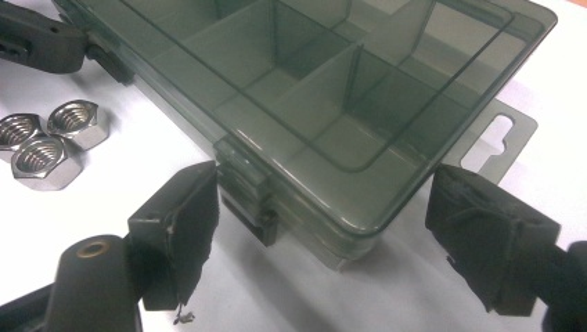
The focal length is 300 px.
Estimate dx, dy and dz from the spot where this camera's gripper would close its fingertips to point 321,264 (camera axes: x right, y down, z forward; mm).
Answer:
(2, 31, 2)

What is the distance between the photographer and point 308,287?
0.11 meters

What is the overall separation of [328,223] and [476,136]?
0.06 metres

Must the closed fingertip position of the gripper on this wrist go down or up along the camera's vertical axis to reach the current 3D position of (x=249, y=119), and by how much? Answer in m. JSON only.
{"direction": "up", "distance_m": 0.021}

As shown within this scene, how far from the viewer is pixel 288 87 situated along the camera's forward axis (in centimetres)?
16.1

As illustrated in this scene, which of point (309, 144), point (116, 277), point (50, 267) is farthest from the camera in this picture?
point (50, 267)

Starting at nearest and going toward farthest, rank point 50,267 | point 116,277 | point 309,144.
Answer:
point 116,277
point 309,144
point 50,267

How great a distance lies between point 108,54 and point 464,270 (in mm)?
164

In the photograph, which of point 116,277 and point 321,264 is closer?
point 116,277

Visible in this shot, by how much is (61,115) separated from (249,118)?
102 mm

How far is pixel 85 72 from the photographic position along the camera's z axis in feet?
0.55

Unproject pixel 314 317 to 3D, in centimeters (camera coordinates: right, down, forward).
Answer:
(0.8, 5.3, 10.5)

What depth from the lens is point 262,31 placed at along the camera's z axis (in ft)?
0.47

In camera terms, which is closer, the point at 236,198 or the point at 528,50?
the point at 236,198

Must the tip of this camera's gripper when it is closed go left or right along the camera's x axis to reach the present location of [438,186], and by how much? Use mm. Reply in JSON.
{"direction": "right", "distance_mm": 30}

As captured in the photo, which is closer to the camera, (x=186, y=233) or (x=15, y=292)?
(x=186, y=233)

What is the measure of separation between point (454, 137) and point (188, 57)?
9.4cm

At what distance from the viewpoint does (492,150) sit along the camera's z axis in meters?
0.14

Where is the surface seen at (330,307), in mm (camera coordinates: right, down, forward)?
(13, 51, 107)

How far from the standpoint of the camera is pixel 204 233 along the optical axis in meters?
0.08

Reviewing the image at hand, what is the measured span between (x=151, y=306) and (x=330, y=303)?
6.3cm

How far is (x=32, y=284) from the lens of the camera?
0.11 meters

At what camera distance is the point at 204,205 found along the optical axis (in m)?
0.08

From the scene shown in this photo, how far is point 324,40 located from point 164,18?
8.7cm

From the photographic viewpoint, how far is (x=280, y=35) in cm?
14.8

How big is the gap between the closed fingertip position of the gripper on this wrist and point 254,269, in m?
0.04

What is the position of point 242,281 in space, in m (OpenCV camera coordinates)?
(-0.018, 0.043, 0.111)
